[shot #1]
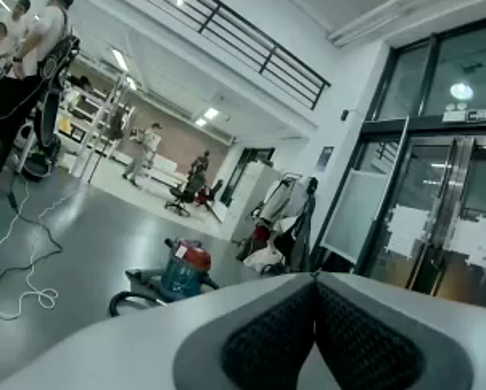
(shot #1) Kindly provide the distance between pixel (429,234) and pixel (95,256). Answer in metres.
3.16 meters
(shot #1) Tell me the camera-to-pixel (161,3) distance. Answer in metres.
3.69 meters
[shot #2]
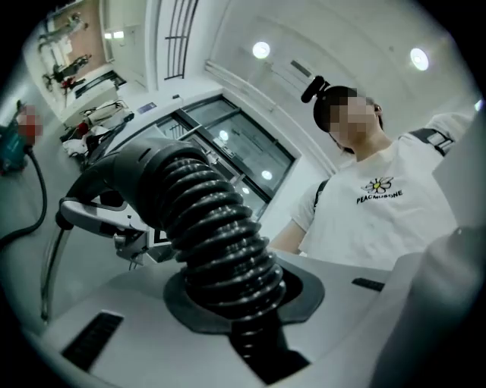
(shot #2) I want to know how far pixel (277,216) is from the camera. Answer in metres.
2.57 meters
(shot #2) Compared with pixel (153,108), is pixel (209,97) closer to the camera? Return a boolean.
false
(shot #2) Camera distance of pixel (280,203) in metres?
2.70 meters
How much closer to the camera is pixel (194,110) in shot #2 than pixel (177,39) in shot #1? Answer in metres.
0.54 meters
